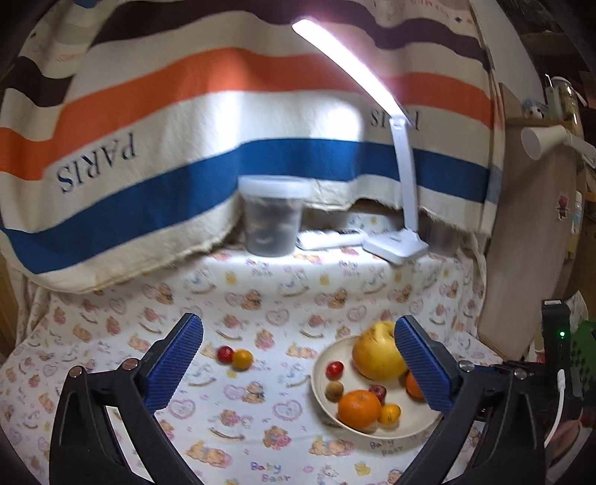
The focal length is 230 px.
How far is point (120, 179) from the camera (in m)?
0.20
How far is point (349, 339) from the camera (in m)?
0.34
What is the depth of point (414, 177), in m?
0.32
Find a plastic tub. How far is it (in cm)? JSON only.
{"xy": [274, 199], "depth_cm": 28.6}
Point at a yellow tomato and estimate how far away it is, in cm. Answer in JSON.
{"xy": [243, 357], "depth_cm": 28.7}
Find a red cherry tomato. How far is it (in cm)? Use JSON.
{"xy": [334, 371], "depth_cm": 27.9}
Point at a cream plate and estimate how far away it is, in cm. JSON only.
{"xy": [419, 416], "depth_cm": 20.4}
